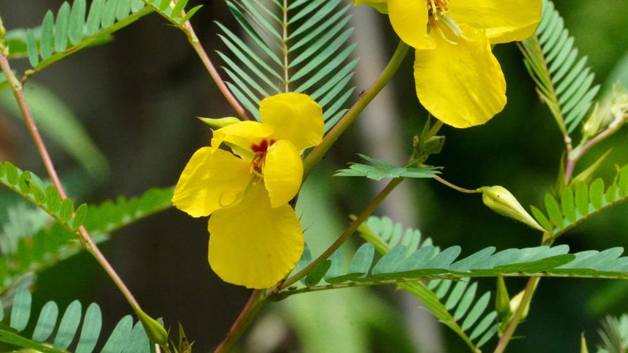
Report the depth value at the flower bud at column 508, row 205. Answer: Approximately 0.192 m.
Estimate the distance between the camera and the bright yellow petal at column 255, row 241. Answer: 0.184 m or so.
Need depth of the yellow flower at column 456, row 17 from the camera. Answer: 0.190 m.
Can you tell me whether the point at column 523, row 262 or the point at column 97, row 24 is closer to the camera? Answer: The point at column 523, row 262 is in front.
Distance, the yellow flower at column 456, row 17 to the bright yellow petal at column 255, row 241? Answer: Roughly 0.044 m.
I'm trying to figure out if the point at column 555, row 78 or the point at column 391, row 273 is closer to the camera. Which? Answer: It looks like the point at column 391, row 273 is nearer.
